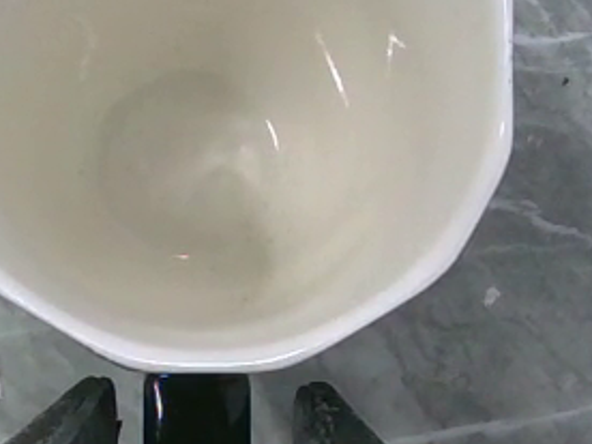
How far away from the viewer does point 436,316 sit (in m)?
0.243

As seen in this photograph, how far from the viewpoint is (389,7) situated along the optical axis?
0.142 meters

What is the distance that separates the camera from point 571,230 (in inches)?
9.90

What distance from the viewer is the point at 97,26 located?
0.486ft

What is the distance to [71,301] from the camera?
0.381ft

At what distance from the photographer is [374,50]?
0.148 meters

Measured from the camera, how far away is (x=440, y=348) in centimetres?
24.3

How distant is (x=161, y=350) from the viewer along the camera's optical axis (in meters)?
0.113

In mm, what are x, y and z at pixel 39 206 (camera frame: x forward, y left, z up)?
(138, 39, 2)

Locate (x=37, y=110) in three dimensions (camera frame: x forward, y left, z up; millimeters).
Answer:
(141, 40, 17)

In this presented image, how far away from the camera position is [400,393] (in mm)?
240
